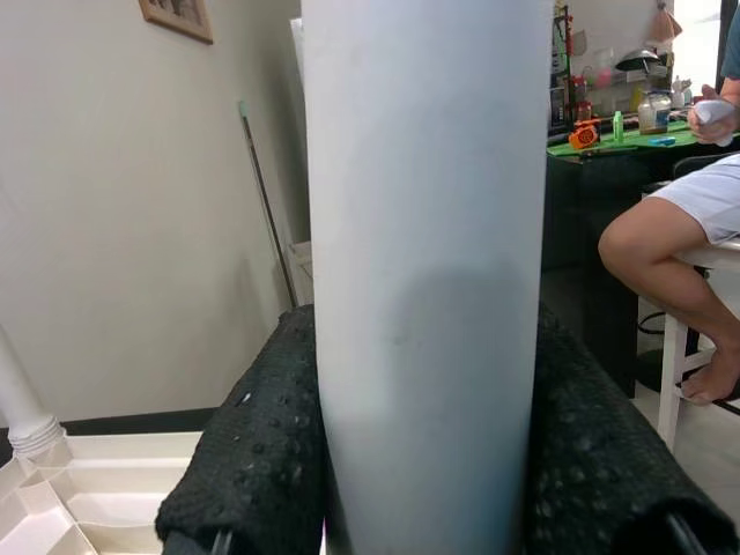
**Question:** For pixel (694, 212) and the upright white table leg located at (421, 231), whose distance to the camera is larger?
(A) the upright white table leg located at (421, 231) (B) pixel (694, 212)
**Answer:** (B)

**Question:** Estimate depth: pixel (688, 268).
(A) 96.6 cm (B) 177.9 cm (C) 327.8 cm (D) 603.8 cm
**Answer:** (A)

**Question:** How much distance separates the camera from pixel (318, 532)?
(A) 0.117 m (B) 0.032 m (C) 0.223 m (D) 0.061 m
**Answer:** (D)

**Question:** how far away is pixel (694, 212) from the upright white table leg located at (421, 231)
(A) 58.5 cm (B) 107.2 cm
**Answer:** (B)

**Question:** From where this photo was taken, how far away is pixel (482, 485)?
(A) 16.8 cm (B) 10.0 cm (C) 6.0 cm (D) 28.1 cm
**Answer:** (C)

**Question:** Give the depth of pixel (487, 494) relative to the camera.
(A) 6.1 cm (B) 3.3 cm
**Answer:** (A)

